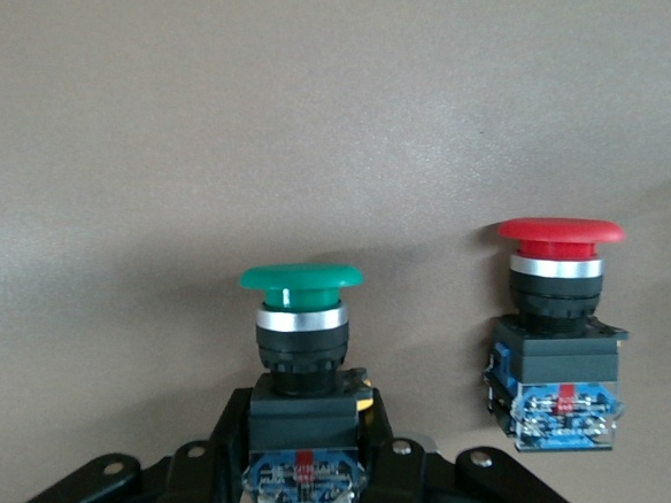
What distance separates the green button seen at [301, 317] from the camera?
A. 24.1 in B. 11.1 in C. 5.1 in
C
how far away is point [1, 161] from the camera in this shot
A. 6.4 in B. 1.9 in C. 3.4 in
A
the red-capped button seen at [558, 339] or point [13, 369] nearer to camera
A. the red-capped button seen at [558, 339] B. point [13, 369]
A
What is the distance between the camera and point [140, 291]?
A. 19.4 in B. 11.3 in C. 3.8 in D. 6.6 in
D
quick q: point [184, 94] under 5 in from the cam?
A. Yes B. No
B
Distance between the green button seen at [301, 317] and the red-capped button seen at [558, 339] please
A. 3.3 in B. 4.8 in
A
